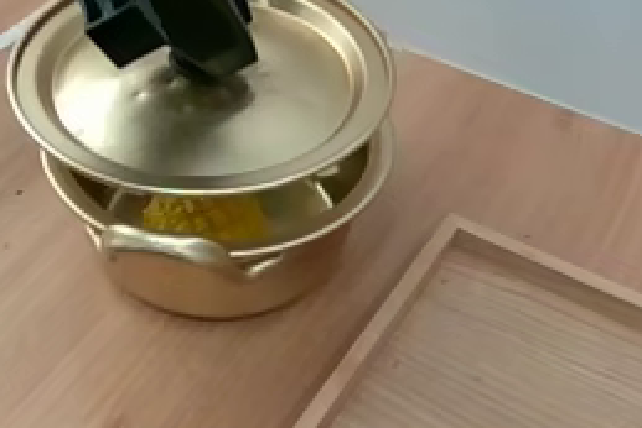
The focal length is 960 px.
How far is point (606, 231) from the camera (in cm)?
51.8
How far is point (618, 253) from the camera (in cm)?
50.7
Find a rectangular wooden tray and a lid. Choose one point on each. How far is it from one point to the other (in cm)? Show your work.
Rectangular wooden tray: pixel (534, 421), depth ≈ 42.0 cm
Lid: pixel (147, 127), depth ≈ 40.8 cm
Gap in the image plane ≈ 21.1 cm
Depth gap = 42.0 - 40.8 = 1.2 cm
Total distance = sqrt(gap in the image plane^2 + depth gap^2) = sqrt(21.1^2 + 1.2^2) = 21.1 cm
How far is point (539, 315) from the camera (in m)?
0.463
